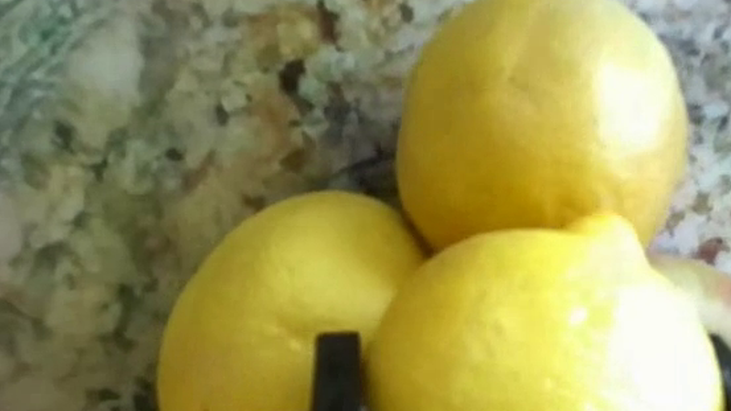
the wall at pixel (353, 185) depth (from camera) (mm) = Not in the image.
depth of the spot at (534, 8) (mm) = 181
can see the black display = No.
